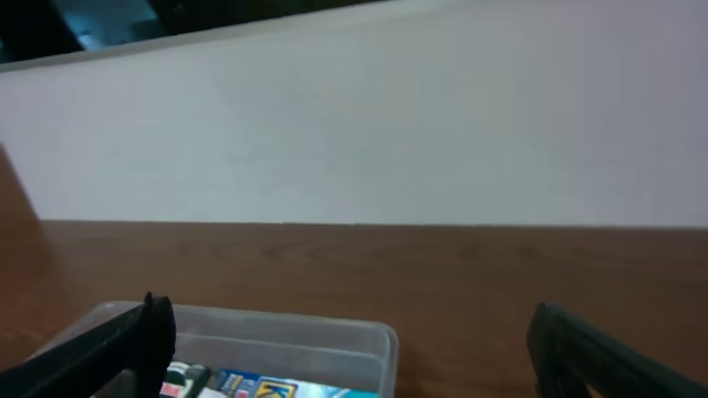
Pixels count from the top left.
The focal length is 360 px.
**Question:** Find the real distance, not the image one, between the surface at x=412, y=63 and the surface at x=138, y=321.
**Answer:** They're about 54.2 cm apart.

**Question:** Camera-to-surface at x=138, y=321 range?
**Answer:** About 8.0 cm from the camera.

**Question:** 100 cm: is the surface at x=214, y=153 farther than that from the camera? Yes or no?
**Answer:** no

